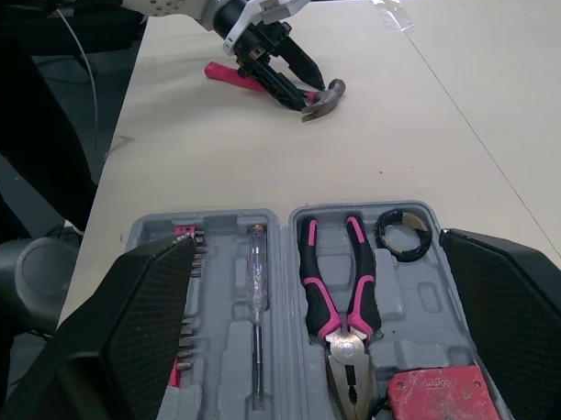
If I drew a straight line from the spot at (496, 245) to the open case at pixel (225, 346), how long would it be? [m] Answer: 0.198 metres
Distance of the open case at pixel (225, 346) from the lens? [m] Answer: 0.237 metres
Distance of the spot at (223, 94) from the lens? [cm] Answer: 44.6 centimetres
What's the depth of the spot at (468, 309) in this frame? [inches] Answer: 3.5 inches
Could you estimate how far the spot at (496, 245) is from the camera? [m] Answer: 0.077 metres
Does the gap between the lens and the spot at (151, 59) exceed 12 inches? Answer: Yes
